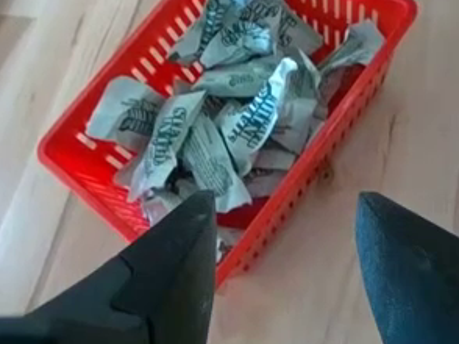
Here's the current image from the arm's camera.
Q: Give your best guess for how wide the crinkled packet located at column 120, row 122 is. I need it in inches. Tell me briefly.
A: 1.1 inches or so.
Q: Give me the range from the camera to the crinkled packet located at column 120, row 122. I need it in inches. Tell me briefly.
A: It's about 9.4 inches away.
